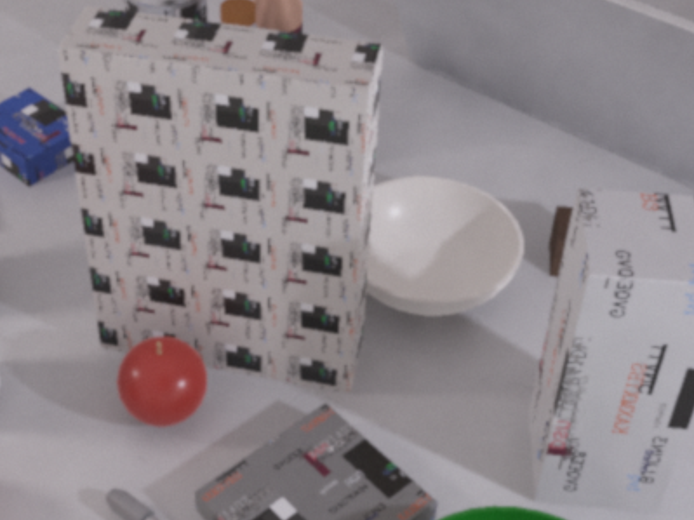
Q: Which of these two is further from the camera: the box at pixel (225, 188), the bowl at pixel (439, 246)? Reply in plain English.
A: Looking at the box at pixel (225, 188) and the bowl at pixel (439, 246), the one further back is the bowl.
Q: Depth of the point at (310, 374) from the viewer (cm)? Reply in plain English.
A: In this image, the depth of the point at (310, 374) is roughly 84.7 centimetres.
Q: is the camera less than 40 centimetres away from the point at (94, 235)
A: No.
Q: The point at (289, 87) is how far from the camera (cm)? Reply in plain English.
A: From the lens, the point at (289, 87) is about 68.0 centimetres away.
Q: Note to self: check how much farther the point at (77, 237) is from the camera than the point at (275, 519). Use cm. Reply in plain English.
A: Compared with the point at (275, 519), the point at (77, 237) is farther from the lens by 21.0 centimetres.
